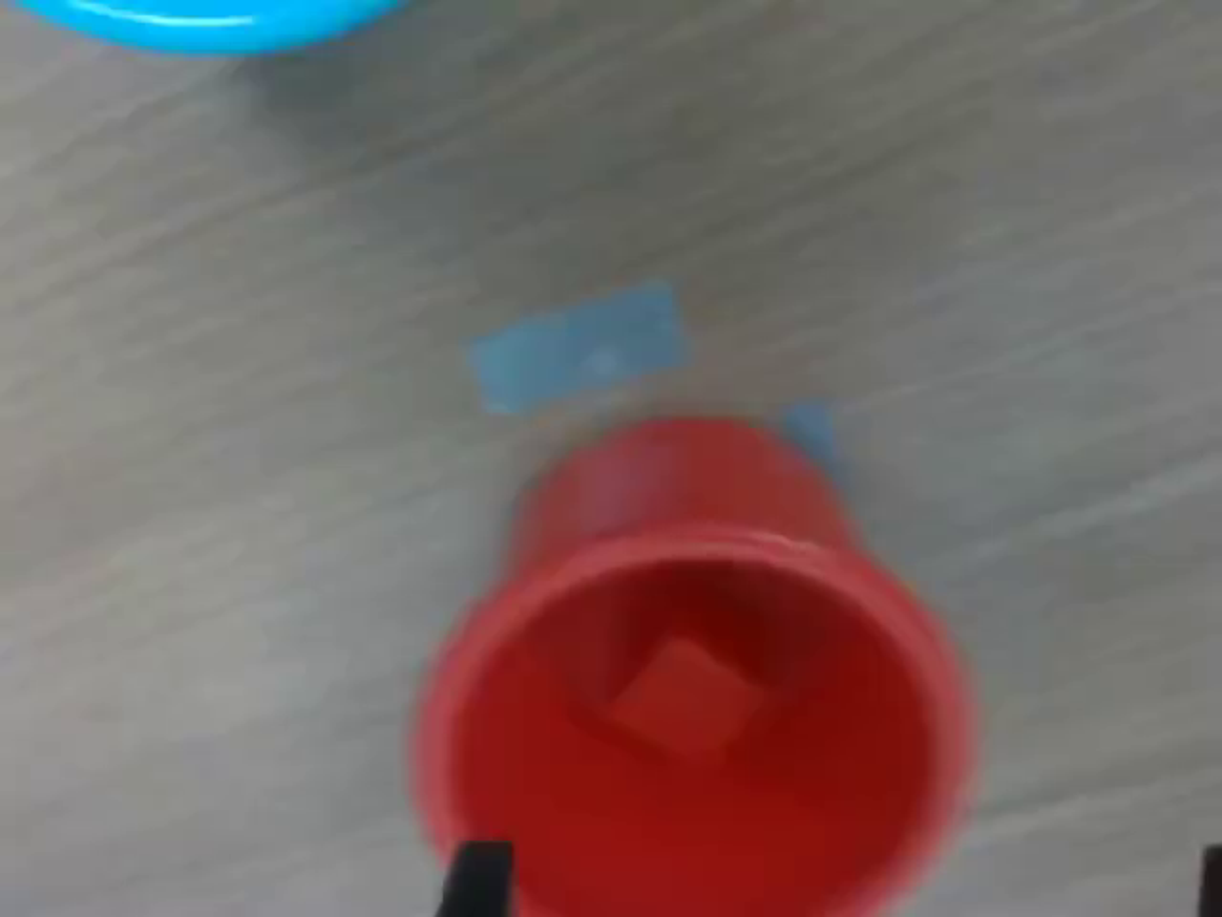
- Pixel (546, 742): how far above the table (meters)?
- 0.031 meters
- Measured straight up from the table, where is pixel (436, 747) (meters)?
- 0.073 meters
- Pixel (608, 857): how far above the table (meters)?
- 0.053 meters
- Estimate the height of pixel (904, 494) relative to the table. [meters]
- 0.000 meters
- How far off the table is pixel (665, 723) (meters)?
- 0.031 meters
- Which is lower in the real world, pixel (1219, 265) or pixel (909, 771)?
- pixel (1219, 265)
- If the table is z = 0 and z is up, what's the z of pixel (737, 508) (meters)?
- 0.062 meters
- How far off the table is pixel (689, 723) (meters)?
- 0.031 meters
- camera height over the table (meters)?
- 0.234 meters
